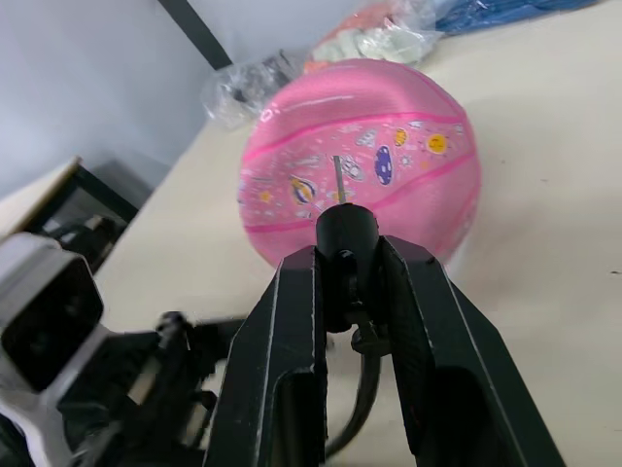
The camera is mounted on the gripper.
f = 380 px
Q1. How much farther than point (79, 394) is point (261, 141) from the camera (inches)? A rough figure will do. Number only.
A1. 4

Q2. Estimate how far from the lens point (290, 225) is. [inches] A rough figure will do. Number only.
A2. 10

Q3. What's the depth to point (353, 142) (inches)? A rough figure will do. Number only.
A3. 10

